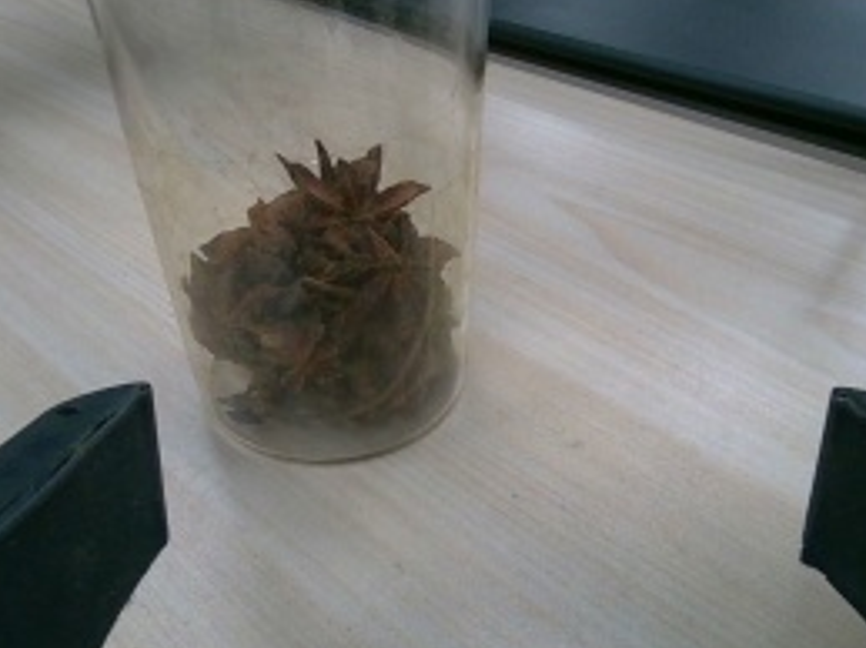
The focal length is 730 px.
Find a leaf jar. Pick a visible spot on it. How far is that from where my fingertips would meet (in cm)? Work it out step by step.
Where the fingertips would meet: pixel (470, 420), depth ~ 11.2 cm
Leaf jar: pixel (299, 68), depth ~ 10.6 cm
Forward = object depth - fingertip depth = 10.6 - 11.2 = -0.6 cm
Right of the fingertips ~ -2.6 cm
Down from the fingertips ~ -5.2 cm
Distance = sqrt(forward**2 + right**2 + down**2) = sqrt((-0.6)**2 + (-2.6)**2 + (-5.2)**2) = 5.8 cm
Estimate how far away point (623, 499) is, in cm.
15.3
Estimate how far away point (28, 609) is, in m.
0.064
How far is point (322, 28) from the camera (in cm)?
10.3
